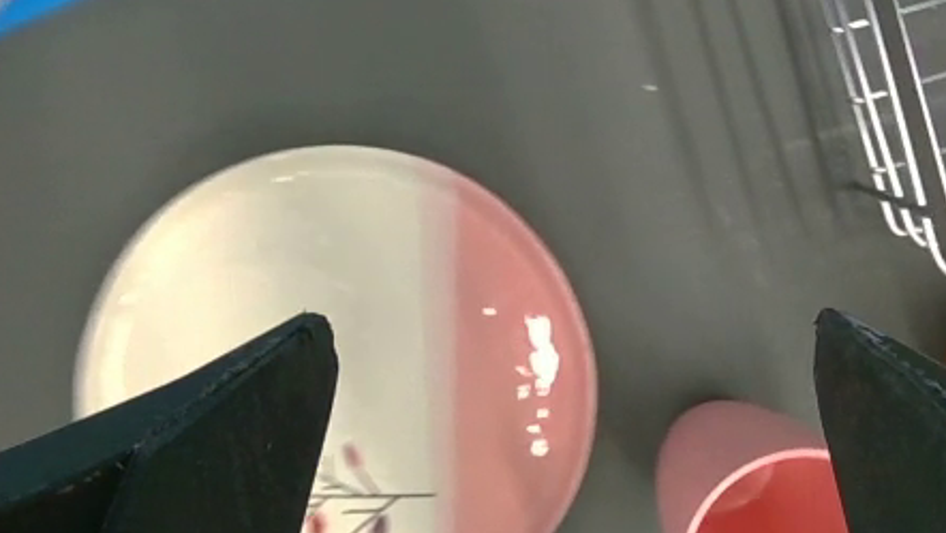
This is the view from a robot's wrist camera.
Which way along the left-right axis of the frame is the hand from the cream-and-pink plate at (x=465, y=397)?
right
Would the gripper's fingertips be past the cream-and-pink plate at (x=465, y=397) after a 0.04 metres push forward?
nope
